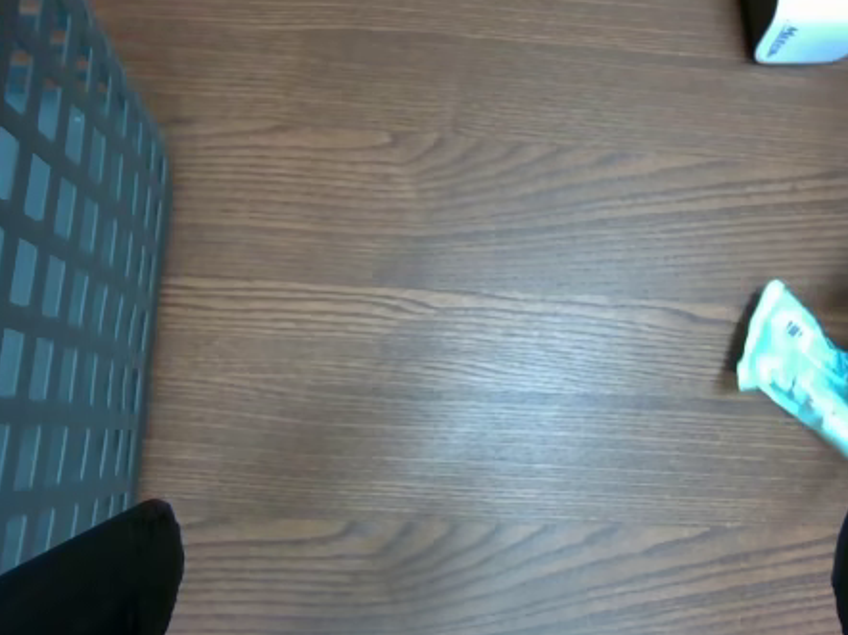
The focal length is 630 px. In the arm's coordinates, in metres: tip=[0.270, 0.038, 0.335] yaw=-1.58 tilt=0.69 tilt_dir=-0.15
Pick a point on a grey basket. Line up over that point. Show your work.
Grey basket: at (23, 158)
Where the gripper would land: (438, 473)
Gap right in the picture ≈ -0.174 m
Gap up in the picture ≈ 0.124 m
Picture right, in the arm's axes = (cos(yaw), sin(yaw)) = (cos(-1.58), sin(-1.58)) = (-0.009, -1.000)
Picture up, in the arm's axes = (-sin(yaw), cos(yaw)) = (1.000, -0.009)
Move = gap right × picture right + gap up × picture up = -0.174 × (-0.009, -1.000) + 0.124 × (1.000, -0.009) = (0.126, 0.173) m
New position = tip + move = (0.270, 0.038) + (0.126, 0.173) = (0.396, 0.211) m
Distance to move = √(0.126² + 0.173²) = 0.214 m
Lined up before the move (within 0.02 m)? 0.214 ≥ 0.02, so no
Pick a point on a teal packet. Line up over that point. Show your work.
Teal packet: at (816, 378)
Where the gripper would land: (438, 473)
Gap right in the picture ≈ 0.272 m
Gap up in the picture ≈ 0.071 m
Picture right, in the arm's axes = (cos(yaw), sin(yaw)) = (cos(-1.58), sin(-1.58)) = (-0.009, -1.000)
Picture up, in the arm's axes = (-sin(yaw), cos(yaw)) = (1.000, -0.009)
Move = gap right × picture right + gap up × picture up = 0.272 × (-0.009, -1.000) + 0.071 × (1.000, -0.009) = (0.069, -0.273) m
New position = tip + move = (0.270, 0.038) + (0.069, -0.273) = (0.339, -0.235) m
Distance to move = √(0.069² + (-0.273)²) = 0.282 m
Lined up before the move (within 0.02 m)? 0.282 ≥ 0.02, so no
